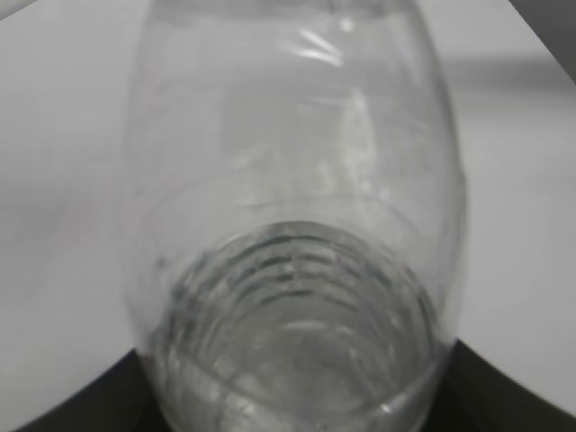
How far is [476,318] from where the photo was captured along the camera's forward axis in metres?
0.173

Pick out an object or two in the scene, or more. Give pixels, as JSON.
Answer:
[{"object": "clear ribbed bottle", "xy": [296, 234]}]

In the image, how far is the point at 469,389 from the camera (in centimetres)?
7.6

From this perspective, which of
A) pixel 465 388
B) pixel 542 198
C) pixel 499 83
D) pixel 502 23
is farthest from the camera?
pixel 502 23

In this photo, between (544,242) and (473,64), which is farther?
(473,64)

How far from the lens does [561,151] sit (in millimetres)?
261

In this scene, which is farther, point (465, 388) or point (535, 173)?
point (535, 173)

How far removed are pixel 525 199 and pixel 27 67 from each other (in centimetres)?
38.8

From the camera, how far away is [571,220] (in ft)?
0.711

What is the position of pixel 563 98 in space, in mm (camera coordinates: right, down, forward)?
(190, -71, 308)

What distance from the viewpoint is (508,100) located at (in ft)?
1.017

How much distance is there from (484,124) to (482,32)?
0.165 m

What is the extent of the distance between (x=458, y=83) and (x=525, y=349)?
0.749ft

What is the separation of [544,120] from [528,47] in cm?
12.3

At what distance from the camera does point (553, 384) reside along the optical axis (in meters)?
0.150

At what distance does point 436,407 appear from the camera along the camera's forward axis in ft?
0.282

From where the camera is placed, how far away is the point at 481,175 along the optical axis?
247 mm

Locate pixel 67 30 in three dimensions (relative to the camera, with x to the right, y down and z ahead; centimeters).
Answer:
(-21.8, -17.0, 44.3)
